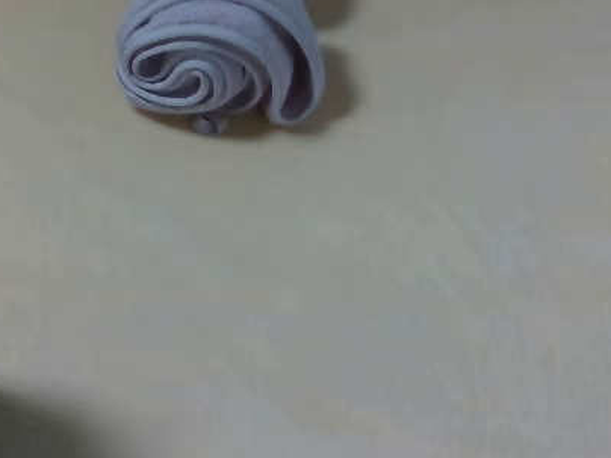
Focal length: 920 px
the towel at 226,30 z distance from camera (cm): 46
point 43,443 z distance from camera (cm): 39
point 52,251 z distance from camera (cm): 45
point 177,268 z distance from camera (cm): 45
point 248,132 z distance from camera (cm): 51
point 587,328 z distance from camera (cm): 45
